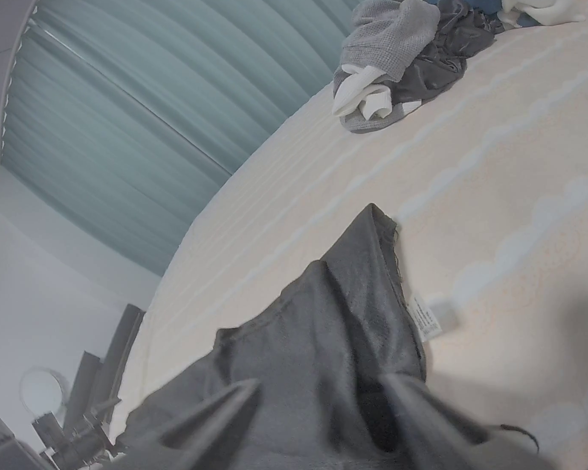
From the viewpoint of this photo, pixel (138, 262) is 2.213 m away.
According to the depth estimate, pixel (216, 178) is 1.685 m from the camera.
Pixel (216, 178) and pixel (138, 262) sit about 1.445 m from each other.
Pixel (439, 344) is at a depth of 0.084 m.
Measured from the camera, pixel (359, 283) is 0.130 m away.
